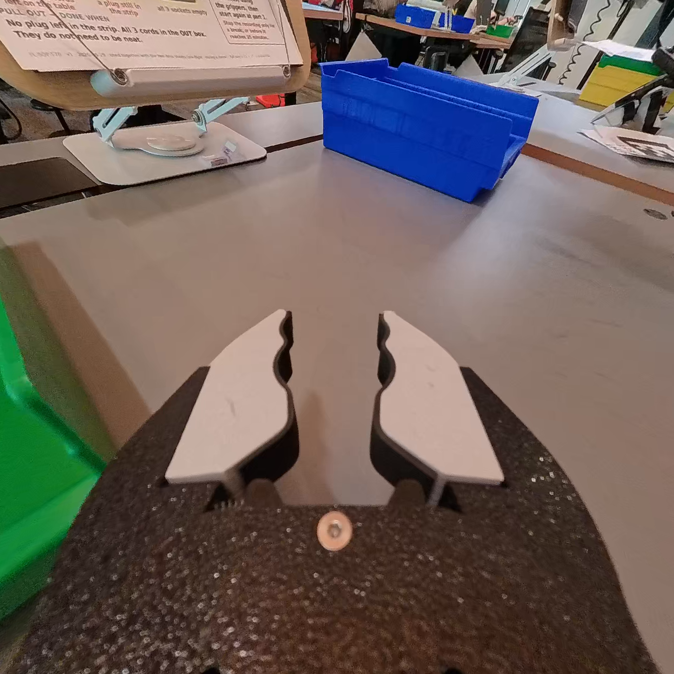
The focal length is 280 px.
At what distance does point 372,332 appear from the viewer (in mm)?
233

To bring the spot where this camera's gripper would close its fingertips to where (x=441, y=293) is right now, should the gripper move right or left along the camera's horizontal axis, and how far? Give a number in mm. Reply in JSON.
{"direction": "right", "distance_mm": 103}

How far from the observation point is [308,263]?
0.917 ft

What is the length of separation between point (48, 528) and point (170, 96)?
13.88 inches

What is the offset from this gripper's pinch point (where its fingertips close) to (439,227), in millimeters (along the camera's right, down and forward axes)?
(130, -128, 214)

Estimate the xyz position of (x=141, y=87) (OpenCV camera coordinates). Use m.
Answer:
(-0.169, -0.217, 0.246)

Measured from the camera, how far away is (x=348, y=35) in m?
3.110

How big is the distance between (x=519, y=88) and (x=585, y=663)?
1.493m

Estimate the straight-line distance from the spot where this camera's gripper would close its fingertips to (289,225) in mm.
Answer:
217

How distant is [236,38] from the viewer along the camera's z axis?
299 millimetres

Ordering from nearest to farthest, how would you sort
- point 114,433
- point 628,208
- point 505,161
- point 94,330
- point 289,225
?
point 114,433 < point 94,330 < point 289,225 < point 505,161 < point 628,208

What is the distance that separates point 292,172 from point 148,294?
0.282 m

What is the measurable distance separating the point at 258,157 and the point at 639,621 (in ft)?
1.816

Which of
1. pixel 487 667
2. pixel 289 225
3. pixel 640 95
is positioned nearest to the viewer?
pixel 487 667

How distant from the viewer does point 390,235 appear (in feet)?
1.090

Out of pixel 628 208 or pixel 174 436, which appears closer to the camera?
pixel 174 436

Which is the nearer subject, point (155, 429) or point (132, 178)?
point (155, 429)

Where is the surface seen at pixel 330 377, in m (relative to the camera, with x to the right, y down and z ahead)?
(-0.005, 0.029, 0.202)

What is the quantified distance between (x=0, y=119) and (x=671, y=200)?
3363mm

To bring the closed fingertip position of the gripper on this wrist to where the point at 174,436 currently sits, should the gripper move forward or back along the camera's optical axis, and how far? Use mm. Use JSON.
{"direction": "back", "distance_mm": 74}

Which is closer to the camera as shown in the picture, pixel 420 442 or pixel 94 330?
pixel 420 442

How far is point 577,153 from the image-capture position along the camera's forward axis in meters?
0.598

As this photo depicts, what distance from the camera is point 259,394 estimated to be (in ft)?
0.267

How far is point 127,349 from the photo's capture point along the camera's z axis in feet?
0.641

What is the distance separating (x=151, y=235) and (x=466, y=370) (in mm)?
311

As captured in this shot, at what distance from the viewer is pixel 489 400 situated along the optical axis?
80mm

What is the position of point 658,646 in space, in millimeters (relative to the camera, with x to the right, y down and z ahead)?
(149, 144, 132)
